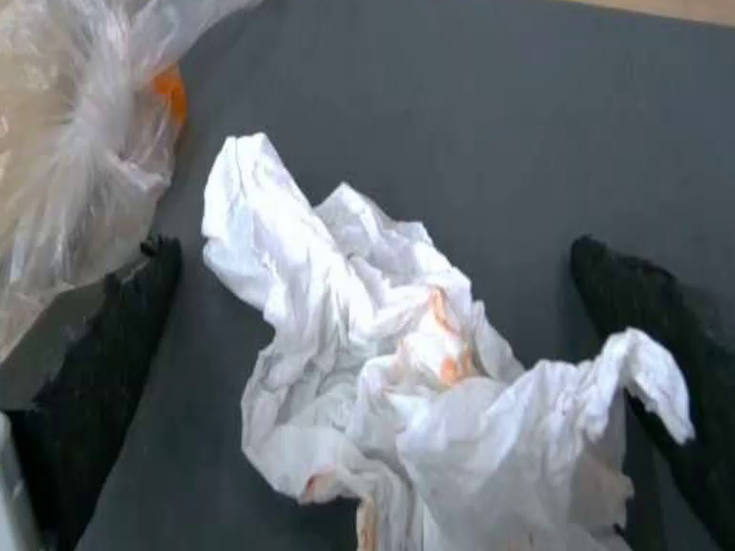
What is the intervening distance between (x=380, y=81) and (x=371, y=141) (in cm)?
1.7

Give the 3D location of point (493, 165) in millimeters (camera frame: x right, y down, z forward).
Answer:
(37, -25, 139)

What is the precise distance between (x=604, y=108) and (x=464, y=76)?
4.2cm

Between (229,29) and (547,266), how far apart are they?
0.367ft

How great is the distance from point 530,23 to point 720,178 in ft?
0.212

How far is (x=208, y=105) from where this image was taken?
139 mm

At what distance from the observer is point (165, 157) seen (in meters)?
0.126

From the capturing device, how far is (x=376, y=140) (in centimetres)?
14.0

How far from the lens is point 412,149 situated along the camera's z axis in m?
0.140

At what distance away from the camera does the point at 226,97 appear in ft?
0.460

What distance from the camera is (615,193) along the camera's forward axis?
0.450 ft

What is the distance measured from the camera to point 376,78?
0.146 metres

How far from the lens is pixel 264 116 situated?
0.458 ft

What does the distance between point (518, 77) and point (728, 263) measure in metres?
0.068

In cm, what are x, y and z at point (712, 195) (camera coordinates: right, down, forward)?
(9.9, -1.7, 13.9)

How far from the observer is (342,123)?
0.141 meters

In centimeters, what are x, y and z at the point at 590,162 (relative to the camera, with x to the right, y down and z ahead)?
(6.5, -2.5, 14.0)
